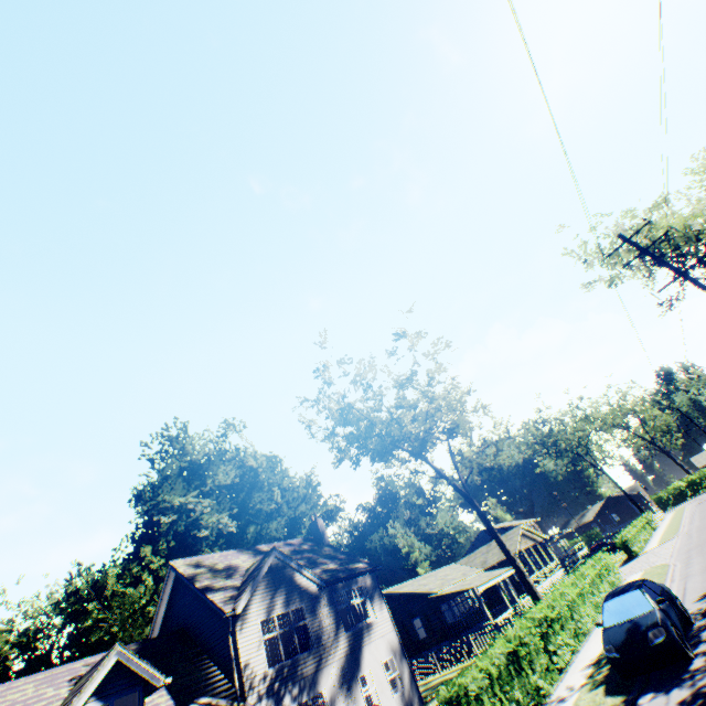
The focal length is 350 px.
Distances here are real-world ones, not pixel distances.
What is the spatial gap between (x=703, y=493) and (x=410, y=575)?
5259 cm

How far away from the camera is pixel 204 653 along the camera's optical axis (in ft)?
56.6

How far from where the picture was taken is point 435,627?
31469 millimetres

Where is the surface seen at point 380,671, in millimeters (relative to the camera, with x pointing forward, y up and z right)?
(19141, -17256, 1465)

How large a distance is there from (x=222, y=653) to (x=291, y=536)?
152 ft

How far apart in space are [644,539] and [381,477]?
27.3 meters

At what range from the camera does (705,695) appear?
753cm

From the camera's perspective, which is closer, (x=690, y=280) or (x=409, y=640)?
(x=690, y=280)

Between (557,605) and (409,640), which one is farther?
(409,640)

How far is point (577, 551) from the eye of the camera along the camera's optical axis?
56.7m

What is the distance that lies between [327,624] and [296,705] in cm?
370

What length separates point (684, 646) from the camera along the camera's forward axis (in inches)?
372

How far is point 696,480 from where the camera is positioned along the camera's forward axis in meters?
66.1

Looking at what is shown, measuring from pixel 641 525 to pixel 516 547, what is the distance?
1436cm

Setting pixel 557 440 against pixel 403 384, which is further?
pixel 557 440

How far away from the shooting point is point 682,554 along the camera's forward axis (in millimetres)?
22281

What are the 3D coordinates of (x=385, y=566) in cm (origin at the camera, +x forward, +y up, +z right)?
(6838, -4135, 630)

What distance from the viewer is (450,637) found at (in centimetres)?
3061

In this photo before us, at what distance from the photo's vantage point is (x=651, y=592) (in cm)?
1116

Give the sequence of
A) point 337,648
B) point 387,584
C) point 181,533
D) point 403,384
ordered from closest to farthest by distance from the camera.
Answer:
point 337,648, point 403,384, point 181,533, point 387,584

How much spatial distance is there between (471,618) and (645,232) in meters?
34.0

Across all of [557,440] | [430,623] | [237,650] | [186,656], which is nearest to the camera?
[237,650]

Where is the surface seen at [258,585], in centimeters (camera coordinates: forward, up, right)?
(1811, -1191, -484)
